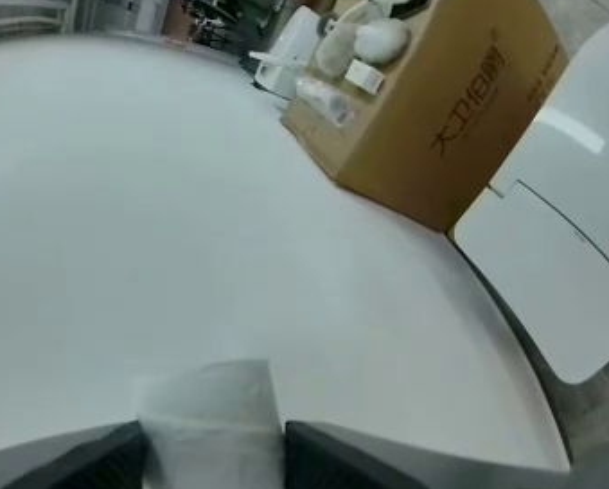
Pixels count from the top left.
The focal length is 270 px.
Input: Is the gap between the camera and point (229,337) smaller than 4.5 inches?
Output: No.
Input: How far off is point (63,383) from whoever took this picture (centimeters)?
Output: 11.9 centimeters.
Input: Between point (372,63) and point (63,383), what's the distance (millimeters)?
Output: 817 millimeters.
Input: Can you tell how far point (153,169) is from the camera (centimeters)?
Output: 37.3 centimeters.
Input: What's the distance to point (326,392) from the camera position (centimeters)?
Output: 24.6 centimeters.
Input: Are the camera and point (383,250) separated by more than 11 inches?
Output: Yes.
